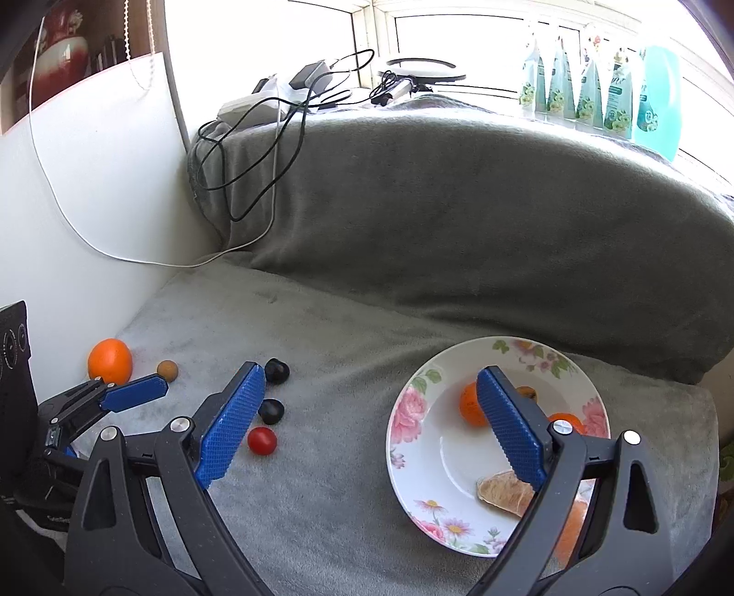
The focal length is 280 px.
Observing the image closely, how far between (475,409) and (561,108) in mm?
561

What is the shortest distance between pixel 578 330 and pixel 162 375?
0.452 meters

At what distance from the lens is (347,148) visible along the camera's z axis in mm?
242

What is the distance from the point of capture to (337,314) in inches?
12.26

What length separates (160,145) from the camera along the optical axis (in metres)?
0.315

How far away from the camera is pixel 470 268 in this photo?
26.4 centimetres

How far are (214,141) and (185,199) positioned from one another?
5.17 inches

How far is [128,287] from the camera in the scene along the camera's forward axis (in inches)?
13.13

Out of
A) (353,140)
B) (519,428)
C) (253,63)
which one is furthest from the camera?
(253,63)

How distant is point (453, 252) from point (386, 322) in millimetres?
99

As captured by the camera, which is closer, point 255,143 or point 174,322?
point 255,143

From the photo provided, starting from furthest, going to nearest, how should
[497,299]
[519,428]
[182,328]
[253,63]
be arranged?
[253,63], [182,328], [497,299], [519,428]

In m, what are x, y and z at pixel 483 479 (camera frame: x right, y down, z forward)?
(0.084, 0.140, 0.161)

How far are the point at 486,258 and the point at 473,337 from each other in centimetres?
7.9

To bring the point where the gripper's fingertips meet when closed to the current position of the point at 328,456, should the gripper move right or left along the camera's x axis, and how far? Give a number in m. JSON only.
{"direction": "left", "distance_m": 0.033}

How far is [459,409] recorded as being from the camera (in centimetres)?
20.7

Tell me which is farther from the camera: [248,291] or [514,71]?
[514,71]

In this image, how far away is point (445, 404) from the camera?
207 millimetres

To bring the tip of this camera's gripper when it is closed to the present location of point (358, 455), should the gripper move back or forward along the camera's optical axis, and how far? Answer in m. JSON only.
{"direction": "forward", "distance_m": 0.066}

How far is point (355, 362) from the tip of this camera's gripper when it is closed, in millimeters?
136

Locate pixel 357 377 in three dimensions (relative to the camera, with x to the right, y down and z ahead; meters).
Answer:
(-0.010, 0.079, 0.245)

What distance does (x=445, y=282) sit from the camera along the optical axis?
28.9cm

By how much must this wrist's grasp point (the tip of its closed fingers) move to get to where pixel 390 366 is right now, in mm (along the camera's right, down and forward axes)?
(19, 33, 121)

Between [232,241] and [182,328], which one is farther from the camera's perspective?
[232,241]

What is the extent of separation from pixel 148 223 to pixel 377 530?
1.626ft

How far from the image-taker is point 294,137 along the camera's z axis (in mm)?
261

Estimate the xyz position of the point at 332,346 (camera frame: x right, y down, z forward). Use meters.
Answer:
(-0.036, 0.057, 0.278)
